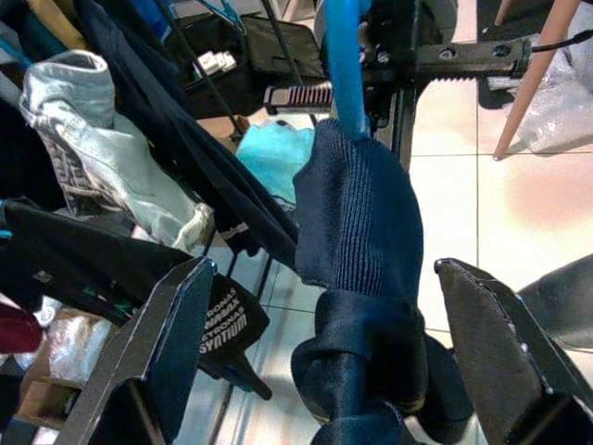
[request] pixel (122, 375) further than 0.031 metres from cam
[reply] yes
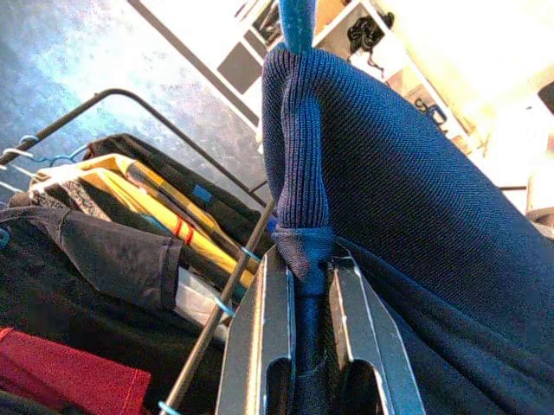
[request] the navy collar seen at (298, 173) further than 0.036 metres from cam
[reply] yes
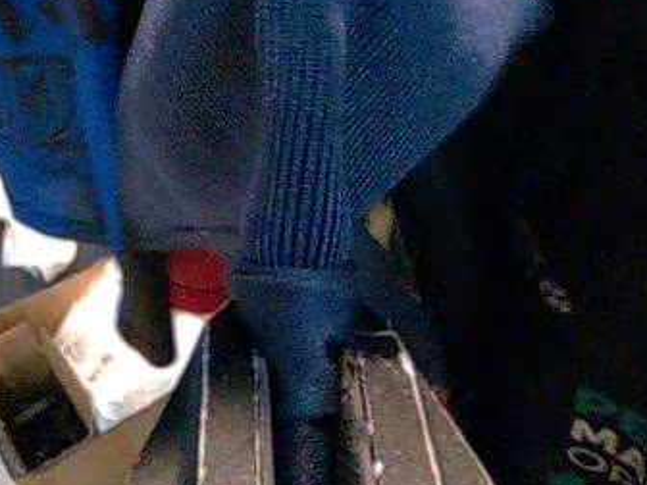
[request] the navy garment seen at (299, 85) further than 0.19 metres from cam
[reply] no
